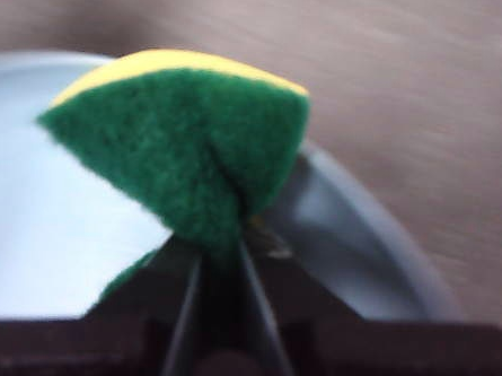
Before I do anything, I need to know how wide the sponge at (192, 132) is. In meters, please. 0.050 m
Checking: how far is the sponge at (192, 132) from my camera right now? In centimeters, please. 11.1 cm
